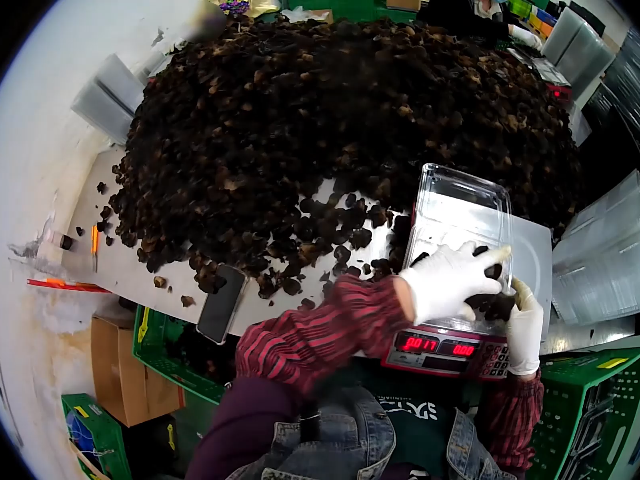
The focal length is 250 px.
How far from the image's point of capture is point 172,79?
0.447 metres

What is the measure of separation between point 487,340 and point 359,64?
0.578 m

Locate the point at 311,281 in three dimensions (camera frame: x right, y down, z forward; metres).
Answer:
(-0.017, 0.082, 0.484)

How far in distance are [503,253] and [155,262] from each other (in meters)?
0.746

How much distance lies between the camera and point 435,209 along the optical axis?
0.374m

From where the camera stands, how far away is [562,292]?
1.054ft

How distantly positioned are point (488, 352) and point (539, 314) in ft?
0.466

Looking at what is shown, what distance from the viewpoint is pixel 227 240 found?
504 mm

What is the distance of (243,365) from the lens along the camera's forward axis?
0.267 m

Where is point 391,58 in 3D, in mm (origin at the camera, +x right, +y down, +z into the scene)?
(134, -370, 382)

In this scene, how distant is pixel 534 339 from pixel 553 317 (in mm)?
314

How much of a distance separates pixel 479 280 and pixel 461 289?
0.104 feet

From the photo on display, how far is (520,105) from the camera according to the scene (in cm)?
32.4

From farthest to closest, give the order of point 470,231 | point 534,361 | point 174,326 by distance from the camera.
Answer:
point 174,326 → point 470,231 → point 534,361

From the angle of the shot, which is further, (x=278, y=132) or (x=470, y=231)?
(x=278, y=132)

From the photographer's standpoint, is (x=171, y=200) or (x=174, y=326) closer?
(x=171, y=200)

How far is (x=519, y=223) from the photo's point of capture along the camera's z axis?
0.345m

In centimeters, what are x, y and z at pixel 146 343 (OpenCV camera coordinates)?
(-82.8, 46.6, 86.5)

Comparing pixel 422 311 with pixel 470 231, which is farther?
pixel 470 231

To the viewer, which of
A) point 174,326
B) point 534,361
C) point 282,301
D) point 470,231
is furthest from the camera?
point 174,326

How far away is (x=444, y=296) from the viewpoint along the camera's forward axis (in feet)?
0.759

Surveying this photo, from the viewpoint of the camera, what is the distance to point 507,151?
14.92 inches

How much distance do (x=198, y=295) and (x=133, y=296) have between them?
26.6 cm
